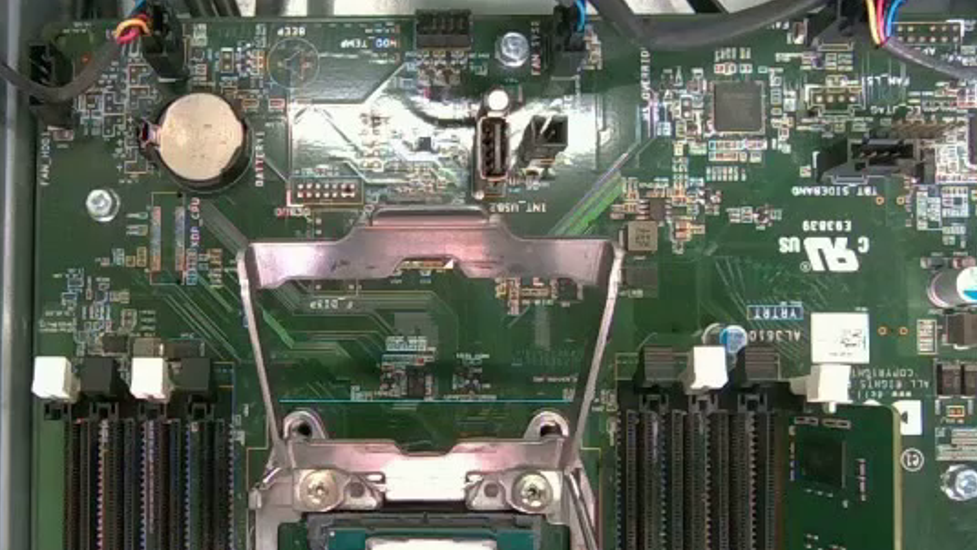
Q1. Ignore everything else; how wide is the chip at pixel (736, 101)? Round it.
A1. 1 cm

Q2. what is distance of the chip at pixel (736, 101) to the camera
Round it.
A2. 16 cm

